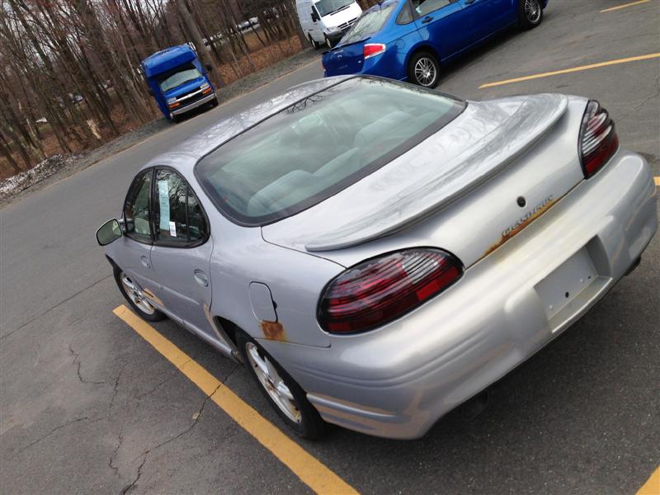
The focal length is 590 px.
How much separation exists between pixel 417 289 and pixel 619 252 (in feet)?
3.16

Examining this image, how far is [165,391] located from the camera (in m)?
4.12

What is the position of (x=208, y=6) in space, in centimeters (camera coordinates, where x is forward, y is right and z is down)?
(3538, -734, -1456)

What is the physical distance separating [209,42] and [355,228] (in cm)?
3516

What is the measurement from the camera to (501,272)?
7.43 ft

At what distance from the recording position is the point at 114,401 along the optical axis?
423 cm

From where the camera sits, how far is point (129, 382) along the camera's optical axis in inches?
174

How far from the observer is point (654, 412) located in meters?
2.50

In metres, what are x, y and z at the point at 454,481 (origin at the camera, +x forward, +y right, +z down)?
(2.55, 0.54, 1.02)

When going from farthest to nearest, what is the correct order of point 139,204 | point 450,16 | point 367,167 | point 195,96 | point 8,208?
point 195,96, point 8,208, point 450,16, point 139,204, point 367,167

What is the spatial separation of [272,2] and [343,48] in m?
28.7

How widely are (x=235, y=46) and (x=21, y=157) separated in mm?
15453

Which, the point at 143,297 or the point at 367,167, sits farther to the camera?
the point at 143,297

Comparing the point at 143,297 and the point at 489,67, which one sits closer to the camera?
the point at 143,297

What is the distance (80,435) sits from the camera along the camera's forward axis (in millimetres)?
3959

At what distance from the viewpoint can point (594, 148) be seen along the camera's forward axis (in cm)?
267

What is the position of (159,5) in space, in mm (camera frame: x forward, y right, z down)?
(33438, -9718, -13812)

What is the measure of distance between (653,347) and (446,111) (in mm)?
1605

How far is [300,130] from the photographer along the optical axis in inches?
134

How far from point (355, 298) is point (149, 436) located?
2.14 m

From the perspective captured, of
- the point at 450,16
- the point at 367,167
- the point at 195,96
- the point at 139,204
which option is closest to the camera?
the point at 367,167

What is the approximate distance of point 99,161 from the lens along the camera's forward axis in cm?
1808

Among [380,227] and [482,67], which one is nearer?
[380,227]
